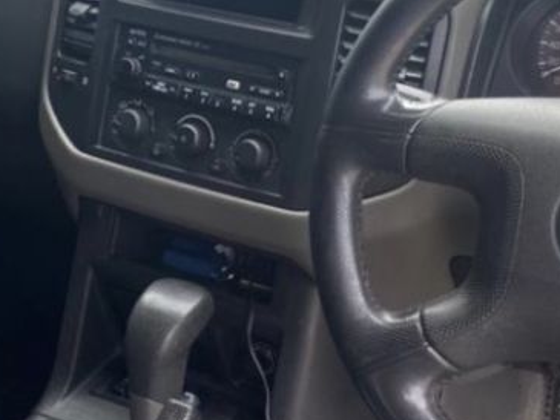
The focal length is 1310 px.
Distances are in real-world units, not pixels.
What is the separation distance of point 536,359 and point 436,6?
300 mm

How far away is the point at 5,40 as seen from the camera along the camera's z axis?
5.76ft

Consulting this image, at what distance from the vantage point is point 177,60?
4.91 feet

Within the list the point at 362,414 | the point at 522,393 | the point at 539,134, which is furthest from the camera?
the point at 522,393

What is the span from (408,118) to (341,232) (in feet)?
0.37

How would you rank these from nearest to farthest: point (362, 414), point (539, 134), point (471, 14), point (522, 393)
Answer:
1. point (539, 134)
2. point (471, 14)
3. point (362, 414)
4. point (522, 393)

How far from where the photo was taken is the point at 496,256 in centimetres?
107

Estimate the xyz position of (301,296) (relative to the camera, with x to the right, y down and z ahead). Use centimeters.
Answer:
(2, 10, 150)

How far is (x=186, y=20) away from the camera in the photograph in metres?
1.49

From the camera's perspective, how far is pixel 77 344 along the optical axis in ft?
5.54

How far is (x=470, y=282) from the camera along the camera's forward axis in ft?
3.57

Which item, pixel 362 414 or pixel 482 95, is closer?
pixel 482 95

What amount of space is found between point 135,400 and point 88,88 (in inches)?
16.1

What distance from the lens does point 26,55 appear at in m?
1.74

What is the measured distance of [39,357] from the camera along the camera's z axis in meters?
2.40

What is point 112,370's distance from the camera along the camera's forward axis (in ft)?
5.59

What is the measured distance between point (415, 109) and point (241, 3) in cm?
45

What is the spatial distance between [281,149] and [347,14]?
0.16 m

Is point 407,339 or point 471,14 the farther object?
point 471,14

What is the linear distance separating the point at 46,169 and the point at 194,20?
536mm

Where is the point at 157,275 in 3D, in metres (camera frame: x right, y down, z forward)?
(-0.15, 0.08, 1.62)

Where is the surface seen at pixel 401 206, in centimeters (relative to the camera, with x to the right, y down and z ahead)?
(13, 0, 137)

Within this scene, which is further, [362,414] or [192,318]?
[362,414]
